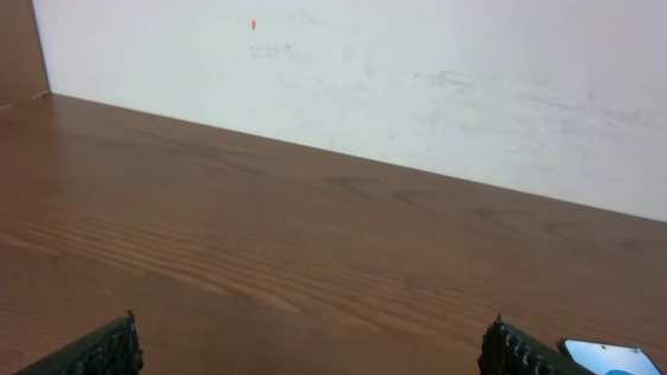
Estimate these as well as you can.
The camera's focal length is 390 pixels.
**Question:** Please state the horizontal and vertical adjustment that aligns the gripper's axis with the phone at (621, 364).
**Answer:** right by 25.4 cm / down by 18.3 cm

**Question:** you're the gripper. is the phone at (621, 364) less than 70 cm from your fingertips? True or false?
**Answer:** true

